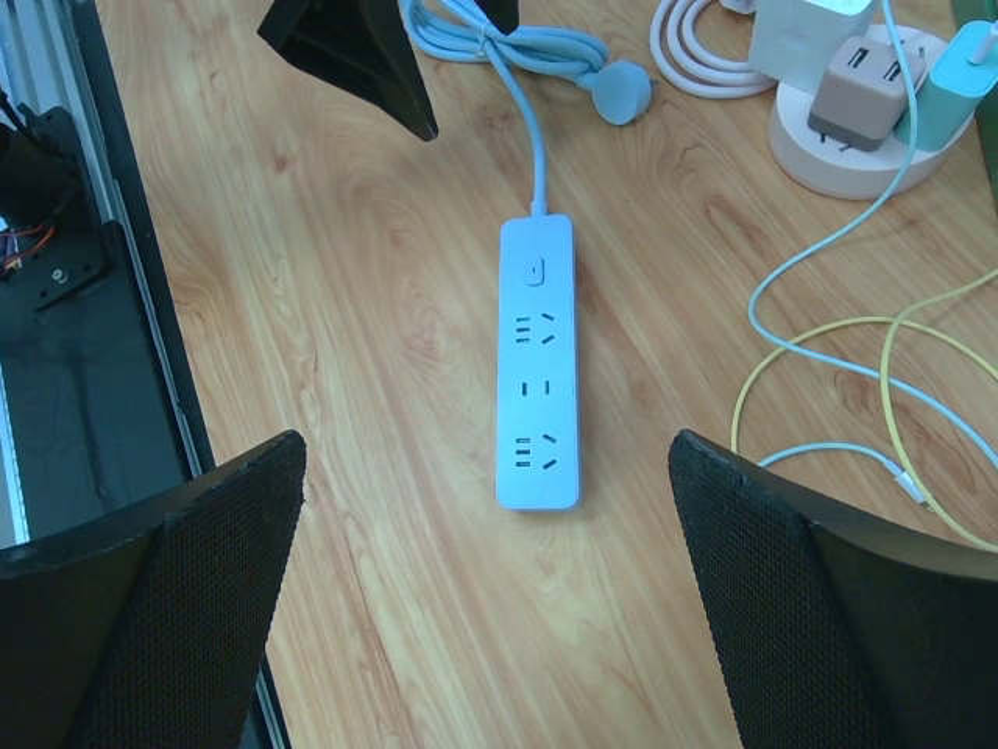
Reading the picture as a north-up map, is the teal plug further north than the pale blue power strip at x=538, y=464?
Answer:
Yes
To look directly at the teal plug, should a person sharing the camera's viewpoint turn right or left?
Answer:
Right
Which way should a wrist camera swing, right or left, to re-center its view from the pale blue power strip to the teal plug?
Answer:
Right
